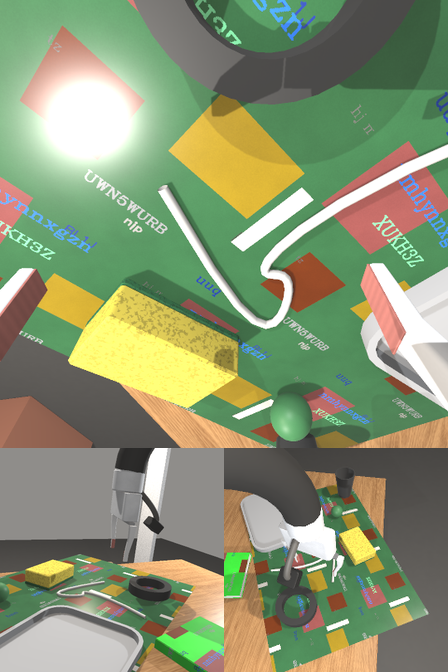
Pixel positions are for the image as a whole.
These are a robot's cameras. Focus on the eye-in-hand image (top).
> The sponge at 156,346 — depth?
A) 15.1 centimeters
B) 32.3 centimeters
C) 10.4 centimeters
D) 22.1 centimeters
D
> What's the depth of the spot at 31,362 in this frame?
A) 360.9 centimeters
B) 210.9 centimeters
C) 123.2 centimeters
B
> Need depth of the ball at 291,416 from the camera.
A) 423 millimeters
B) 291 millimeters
B
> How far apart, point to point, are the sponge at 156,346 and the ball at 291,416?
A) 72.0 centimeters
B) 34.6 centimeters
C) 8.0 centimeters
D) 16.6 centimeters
D
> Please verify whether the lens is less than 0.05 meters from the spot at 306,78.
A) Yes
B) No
B
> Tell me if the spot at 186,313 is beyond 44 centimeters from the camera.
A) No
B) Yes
A
